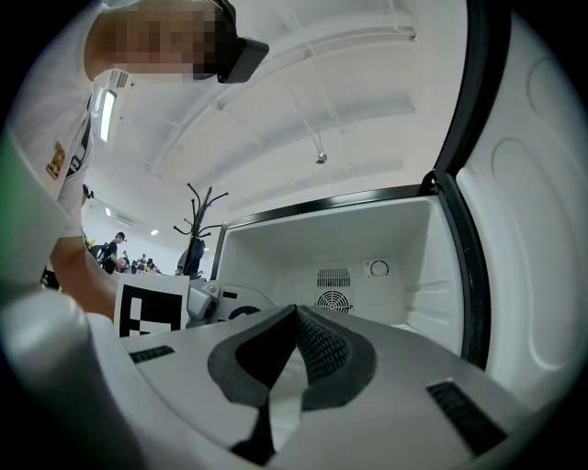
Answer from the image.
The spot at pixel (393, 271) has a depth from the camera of 30.9 cm.
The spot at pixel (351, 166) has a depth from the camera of 344.9 cm.
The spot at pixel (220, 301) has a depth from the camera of 13.4 cm.
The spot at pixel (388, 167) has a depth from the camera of 325.4 cm.
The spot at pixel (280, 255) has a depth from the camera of 44.4 cm.
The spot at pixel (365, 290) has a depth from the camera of 33.6 cm.
